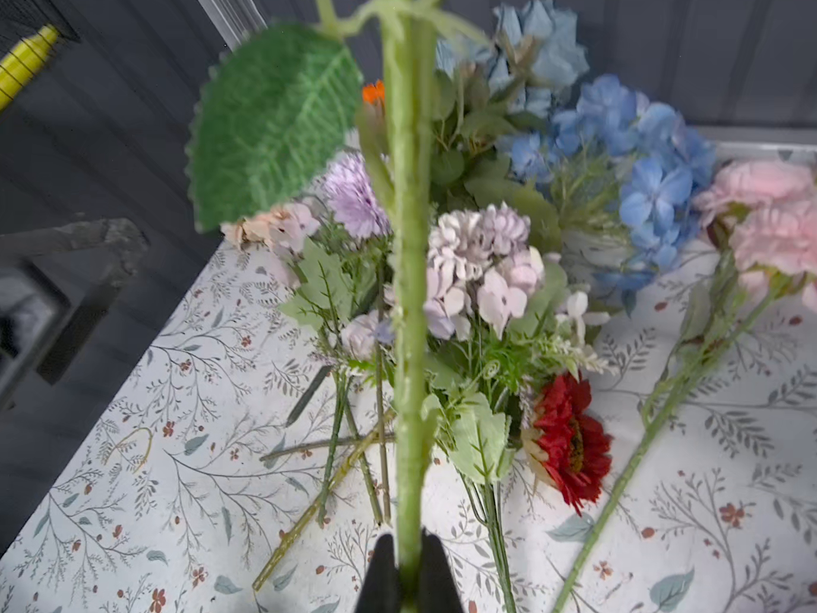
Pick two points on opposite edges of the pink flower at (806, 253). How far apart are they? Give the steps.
Actual size ≈ 6.8 cm
Opposite edges: (797, 200), (816, 311)
Size in the image = √((816 - 797)² + (311 - 200)²) = 113 px
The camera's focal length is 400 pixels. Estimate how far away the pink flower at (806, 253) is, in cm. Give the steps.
Depth = focal length · actual size / size in the image = 400 · 6.8 / 113 = 24.1 cm
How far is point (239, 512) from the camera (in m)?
0.383
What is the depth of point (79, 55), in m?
0.454
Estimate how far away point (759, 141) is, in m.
0.364
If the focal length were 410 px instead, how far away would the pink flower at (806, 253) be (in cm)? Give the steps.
Depth = focal length · actual size / size in the image = 410 · 6.8 / 113 = 24.7 cm
